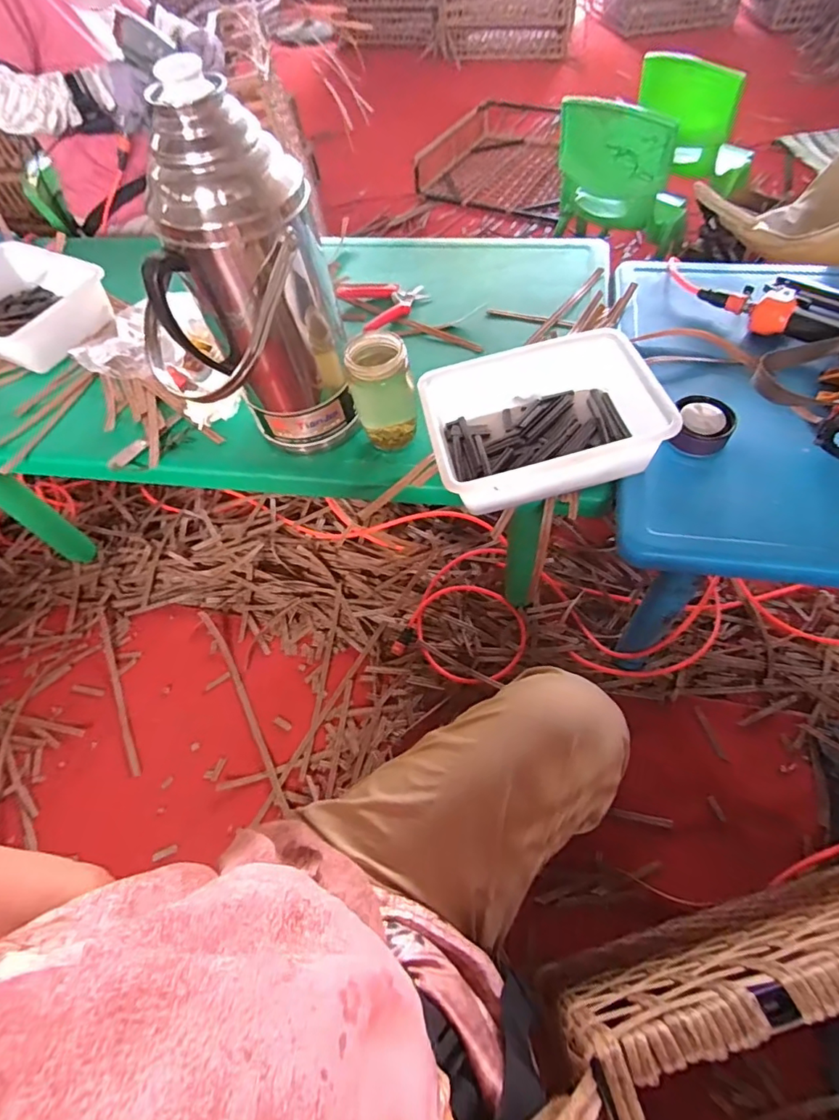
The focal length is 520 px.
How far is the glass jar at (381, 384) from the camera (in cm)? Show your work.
Edge pixels: (367, 333), (396, 451)
Physical size parallel to the image plane ≈ 15.6 cm
Apparent size = √((396 − 367)² + (451 − 333)²) = 122 px
Distance = focal length × physical size ÷ apparent size = 520 × 15.6 ÷ 122 = 66.5 cm
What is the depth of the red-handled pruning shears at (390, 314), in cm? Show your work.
Edge pixels: (336, 296), (428, 296)
Physical size parallel to the image plane ≈ 15.9 cm
Apparent size = 428 − 336 = 92 px
Distance = focal length × physical size ÷ apparent size = 520 × 15.9 ÷ 92 = 89.9 cm
